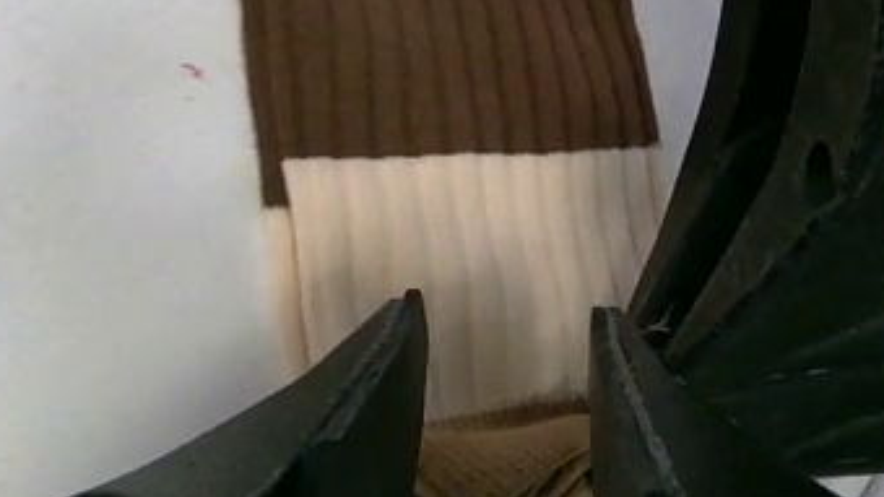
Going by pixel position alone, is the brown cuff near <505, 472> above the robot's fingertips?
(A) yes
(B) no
B
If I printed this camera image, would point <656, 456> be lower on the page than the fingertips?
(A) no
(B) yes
B
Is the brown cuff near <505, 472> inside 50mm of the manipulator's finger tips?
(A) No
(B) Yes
B
